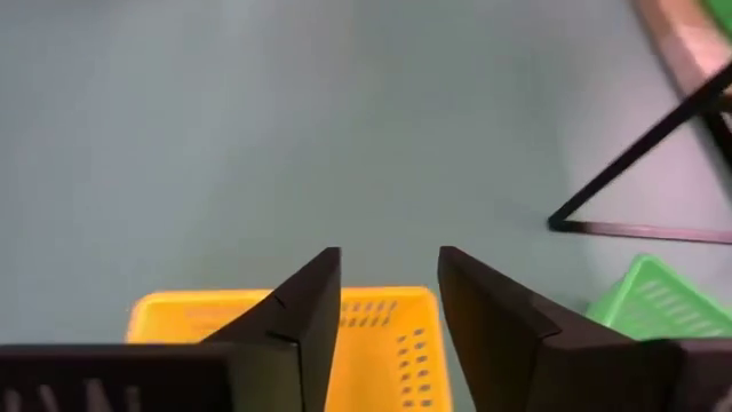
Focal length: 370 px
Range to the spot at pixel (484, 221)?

11.7 in.

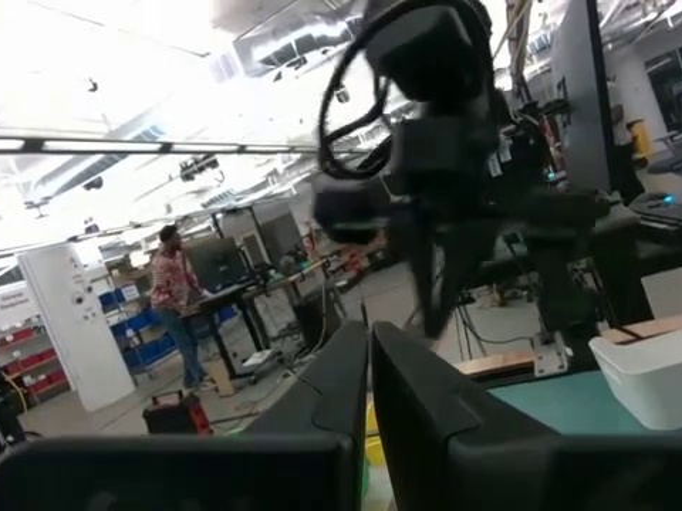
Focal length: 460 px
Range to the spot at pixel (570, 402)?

26.0 in.

